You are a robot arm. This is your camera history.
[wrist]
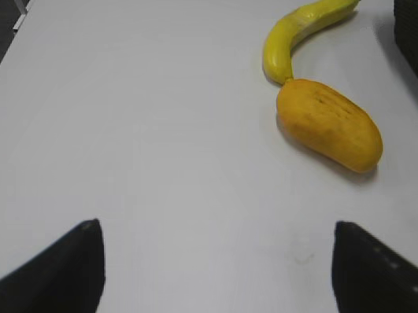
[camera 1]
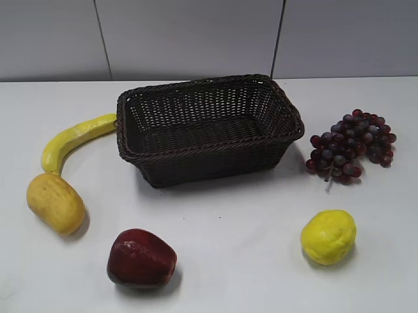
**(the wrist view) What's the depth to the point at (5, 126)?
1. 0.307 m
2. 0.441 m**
2. 0.441 m

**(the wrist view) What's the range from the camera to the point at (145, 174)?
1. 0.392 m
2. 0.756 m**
1. 0.392 m

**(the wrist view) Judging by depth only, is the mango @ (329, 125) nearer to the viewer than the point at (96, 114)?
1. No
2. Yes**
2. Yes

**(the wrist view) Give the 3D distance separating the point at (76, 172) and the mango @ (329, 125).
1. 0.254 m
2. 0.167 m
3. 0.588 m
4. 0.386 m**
1. 0.254 m

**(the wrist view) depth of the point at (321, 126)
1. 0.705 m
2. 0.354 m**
2. 0.354 m

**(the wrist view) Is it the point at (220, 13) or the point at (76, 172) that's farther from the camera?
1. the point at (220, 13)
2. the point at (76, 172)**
1. the point at (220, 13)

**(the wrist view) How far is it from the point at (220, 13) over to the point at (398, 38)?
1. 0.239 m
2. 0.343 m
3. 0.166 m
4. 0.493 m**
1. 0.239 m

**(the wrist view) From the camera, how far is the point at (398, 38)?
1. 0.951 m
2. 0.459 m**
2. 0.459 m

